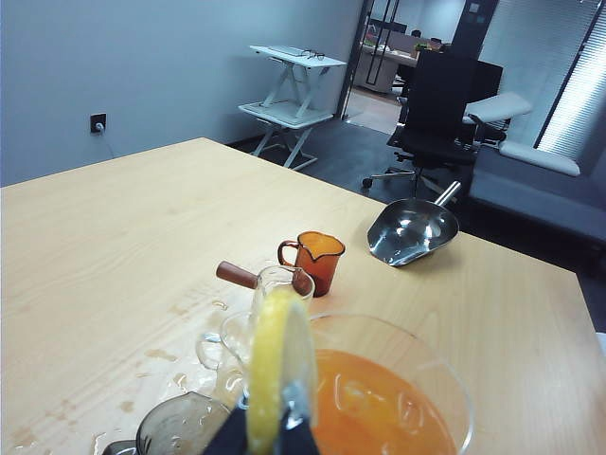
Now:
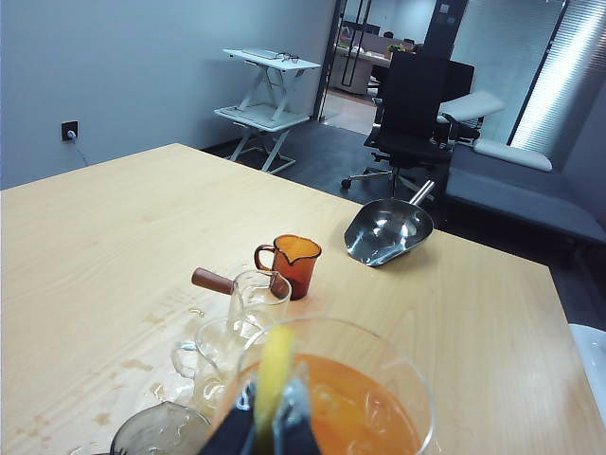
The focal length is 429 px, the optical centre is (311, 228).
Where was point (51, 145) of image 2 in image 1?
[79, 137]
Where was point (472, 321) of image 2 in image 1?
[496, 326]
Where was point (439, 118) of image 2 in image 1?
[465, 118]
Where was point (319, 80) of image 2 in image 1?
[344, 78]
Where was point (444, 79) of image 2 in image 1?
[471, 79]
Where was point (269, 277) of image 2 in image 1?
[292, 273]
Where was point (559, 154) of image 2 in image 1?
[587, 158]
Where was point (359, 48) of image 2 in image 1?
[385, 47]
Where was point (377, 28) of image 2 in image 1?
[404, 27]
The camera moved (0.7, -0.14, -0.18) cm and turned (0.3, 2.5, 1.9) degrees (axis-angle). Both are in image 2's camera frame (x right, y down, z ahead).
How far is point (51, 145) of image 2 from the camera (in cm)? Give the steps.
Same point in image 1: (79, 137)
Lens distortion: small
With the camera's turn undone = (79, 137) rotated by (-0.3, -2.5, -1.9) degrees = (52, 145)
Shift in x = 52 - 51 = 1 px, too small to triangulate
Estimated depth ≈ 197.3 cm
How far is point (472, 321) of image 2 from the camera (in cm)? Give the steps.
Same point in image 1: (496, 326)
Lens distortion: small
With the camera's turn undone = (496, 326) rotated by (-0.3, -2.5, -1.9) degrees = (478, 321)
Shift in x = 478 - 472 = 6 px, too small to triangulate
Estimated depth ≈ 56.2 cm
